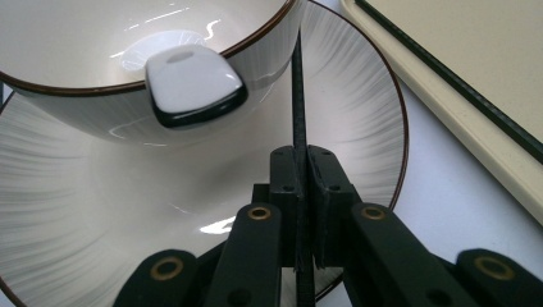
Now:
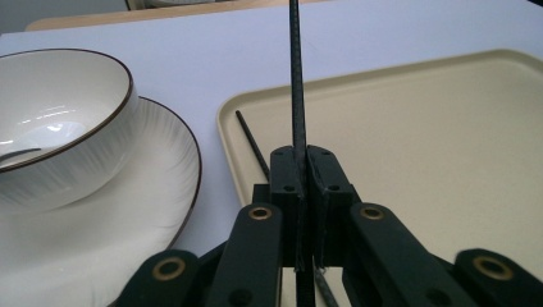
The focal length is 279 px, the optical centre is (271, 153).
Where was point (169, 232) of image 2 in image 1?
[361, 145]
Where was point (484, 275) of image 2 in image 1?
on the gripper
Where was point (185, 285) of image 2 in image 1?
on the gripper
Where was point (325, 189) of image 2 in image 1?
on the gripper
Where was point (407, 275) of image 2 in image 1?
on the gripper
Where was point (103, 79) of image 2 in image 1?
out of view
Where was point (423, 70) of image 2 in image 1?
out of view
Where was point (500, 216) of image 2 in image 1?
out of view
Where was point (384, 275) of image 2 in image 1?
on the gripper
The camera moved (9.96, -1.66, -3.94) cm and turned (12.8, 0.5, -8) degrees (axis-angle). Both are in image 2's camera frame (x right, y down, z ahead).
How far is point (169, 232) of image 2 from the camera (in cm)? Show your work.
Match in image 1: (361, 145)
Lens distortion: small
With the camera's turn undone = (361, 145) rotated by (-12.8, -0.5, 8) degrees = (356, 221)
Parallax in x = 356 - 169 = 187 px
Pixels from centre = 356 - 271 = 85 px
Depth = (focal length * move right - pixels from centre * move ahead) / parallax = (279 * 9.96 - 85 * (-3.94)) / 187 = (2778.84 - (-334.9)) / 187 = 3113.74 / 187 = 16.7 cm
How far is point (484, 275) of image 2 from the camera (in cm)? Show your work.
Match in image 1: it moves with the camera, so can't triangulate
Depth ≈ 5.2 cm
